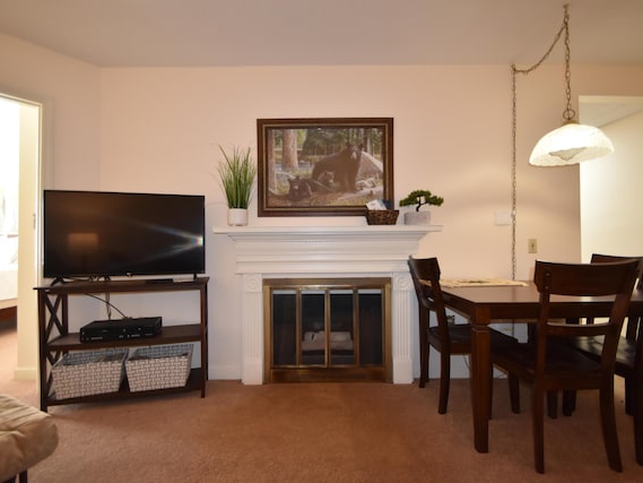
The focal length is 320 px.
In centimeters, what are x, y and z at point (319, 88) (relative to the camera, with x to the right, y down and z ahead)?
(-1, -117, 248)

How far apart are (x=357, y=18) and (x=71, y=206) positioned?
213cm

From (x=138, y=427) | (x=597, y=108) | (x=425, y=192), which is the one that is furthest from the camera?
(x=597, y=108)

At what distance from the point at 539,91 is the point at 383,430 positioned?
106 inches

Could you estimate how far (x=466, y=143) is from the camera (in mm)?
2462

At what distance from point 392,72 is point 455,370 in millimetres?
2330

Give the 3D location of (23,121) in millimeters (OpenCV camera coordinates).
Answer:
(-2181, -877, 2391)

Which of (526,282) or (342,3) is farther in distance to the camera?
(526,282)

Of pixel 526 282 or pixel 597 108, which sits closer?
pixel 526 282

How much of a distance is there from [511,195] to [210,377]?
269 cm

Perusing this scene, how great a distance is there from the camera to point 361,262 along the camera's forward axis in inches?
90.9

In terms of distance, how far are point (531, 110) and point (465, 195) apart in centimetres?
85

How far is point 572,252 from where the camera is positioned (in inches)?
97.0

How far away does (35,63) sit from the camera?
2.25 meters

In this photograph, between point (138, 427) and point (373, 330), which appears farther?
point (373, 330)

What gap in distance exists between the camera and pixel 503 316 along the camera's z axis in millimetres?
1466

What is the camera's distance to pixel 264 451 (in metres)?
1.57

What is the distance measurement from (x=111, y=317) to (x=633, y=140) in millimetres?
4751

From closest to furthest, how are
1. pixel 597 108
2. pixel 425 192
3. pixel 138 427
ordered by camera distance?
1. pixel 138 427
2. pixel 425 192
3. pixel 597 108

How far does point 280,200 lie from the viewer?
246 centimetres

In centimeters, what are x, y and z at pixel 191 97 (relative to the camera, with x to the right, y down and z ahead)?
(-100, -110, 249)

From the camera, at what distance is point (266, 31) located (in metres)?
2.07

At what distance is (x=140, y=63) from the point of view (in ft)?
8.00
